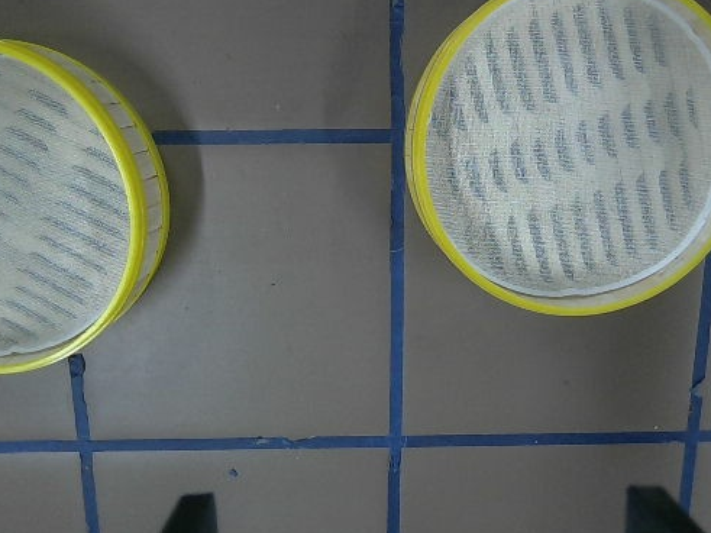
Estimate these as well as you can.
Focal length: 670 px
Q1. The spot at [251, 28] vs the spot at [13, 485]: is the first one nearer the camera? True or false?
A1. True

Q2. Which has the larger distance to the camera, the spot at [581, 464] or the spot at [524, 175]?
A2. The spot at [581, 464]

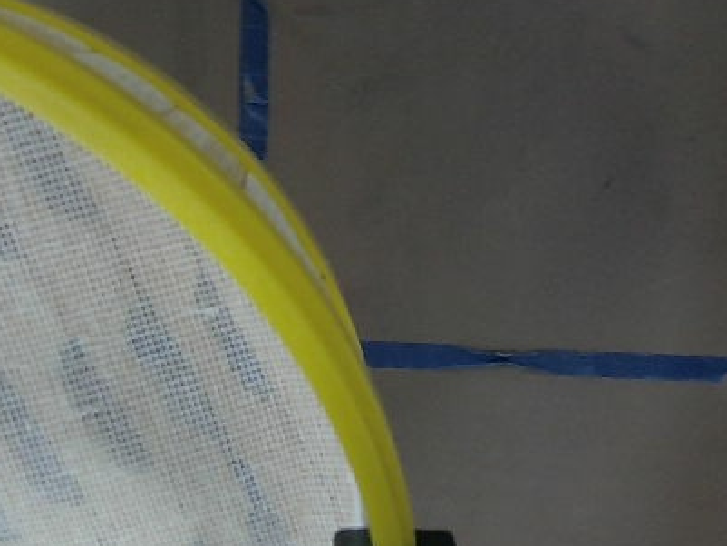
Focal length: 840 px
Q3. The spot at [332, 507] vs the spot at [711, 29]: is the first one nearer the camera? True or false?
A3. True

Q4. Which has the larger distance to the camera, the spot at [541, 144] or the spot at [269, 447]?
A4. The spot at [541, 144]

